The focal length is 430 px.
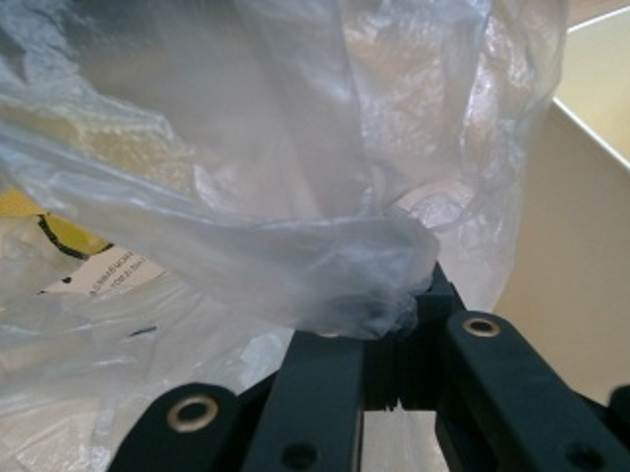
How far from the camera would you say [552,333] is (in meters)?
0.221

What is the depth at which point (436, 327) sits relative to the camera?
0.266 feet

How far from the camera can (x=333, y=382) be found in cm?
6.4

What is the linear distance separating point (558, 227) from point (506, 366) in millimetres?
146

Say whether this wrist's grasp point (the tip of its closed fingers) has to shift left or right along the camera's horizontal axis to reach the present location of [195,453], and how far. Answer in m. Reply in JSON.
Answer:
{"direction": "left", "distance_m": 0.030}

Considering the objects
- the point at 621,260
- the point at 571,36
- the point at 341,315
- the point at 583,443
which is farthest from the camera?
the point at 571,36

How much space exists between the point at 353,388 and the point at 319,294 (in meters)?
0.022

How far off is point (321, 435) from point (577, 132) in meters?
0.154

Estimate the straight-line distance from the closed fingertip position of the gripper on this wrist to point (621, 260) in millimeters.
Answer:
117

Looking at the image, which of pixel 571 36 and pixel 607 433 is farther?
pixel 571 36

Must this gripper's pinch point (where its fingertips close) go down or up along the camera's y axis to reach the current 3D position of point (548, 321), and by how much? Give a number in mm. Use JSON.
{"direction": "down", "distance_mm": 38}

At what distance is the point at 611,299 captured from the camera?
0.574ft

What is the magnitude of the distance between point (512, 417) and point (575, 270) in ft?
0.530

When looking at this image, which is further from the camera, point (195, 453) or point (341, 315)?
point (341, 315)

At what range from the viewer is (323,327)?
80 mm

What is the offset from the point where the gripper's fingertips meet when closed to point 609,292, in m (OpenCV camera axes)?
(0.110, 0.016, 0.062)

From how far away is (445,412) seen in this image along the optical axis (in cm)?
7.7

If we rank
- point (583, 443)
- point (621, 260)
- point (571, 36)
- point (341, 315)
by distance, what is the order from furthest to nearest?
point (571, 36) → point (621, 260) → point (341, 315) → point (583, 443)

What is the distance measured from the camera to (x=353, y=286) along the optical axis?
0.263 ft

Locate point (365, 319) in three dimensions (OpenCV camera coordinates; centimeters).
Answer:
(0.9, 1.6, 7.9)

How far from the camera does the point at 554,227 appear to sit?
0.611ft

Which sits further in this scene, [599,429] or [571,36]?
[571,36]

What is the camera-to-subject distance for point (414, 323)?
81 mm

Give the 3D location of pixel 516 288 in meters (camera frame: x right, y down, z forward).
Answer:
(0.112, 0.029, 0.231)

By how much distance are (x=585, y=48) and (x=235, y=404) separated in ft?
0.774

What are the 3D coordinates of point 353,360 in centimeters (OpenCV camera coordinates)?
(0.6, 2.0, 6.9)
